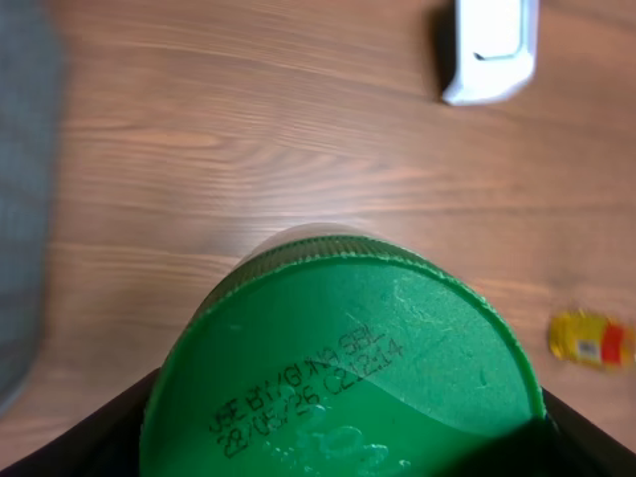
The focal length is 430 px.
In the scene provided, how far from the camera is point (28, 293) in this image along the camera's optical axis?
0.387 meters

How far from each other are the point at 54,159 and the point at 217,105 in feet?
0.536

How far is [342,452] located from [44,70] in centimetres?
46.1

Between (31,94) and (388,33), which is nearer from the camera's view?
(31,94)

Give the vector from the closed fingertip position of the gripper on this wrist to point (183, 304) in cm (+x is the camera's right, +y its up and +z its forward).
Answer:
(-13.7, -3.1, 33.9)

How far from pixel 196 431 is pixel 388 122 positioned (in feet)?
1.546

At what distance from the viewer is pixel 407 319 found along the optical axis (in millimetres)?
69

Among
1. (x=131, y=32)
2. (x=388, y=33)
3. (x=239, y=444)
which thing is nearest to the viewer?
(x=239, y=444)

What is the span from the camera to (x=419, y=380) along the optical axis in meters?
0.069

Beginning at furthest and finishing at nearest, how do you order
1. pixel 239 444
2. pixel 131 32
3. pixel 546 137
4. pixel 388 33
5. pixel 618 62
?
1. pixel 618 62
2. pixel 546 137
3. pixel 388 33
4. pixel 131 32
5. pixel 239 444

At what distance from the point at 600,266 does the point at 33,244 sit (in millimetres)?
647

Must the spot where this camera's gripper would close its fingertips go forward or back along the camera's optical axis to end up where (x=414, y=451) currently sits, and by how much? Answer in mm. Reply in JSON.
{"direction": "back", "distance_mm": 26}

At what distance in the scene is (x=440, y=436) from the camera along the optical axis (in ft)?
0.229

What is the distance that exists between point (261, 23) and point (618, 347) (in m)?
0.505

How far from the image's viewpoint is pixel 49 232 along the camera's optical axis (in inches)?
16.24

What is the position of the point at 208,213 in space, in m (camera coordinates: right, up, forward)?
(-0.111, 0.025, 0.446)

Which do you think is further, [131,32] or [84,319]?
[131,32]

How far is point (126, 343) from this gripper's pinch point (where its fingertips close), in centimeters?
38.1

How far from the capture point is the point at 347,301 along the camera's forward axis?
6.8 cm

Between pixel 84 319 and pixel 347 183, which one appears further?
pixel 347 183

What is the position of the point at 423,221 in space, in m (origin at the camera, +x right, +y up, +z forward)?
(0.123, 0.019, 0.497)

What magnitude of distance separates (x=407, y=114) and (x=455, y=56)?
96 mm

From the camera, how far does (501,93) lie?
19.44 inches

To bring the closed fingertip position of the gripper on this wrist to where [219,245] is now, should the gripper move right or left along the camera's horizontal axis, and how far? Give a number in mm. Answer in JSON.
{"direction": "left", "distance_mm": 104}

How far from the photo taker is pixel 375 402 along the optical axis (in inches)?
2.71

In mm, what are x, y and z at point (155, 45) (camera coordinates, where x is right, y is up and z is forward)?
(-166, 198, 447)

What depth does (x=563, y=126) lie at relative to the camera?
21.65 inches
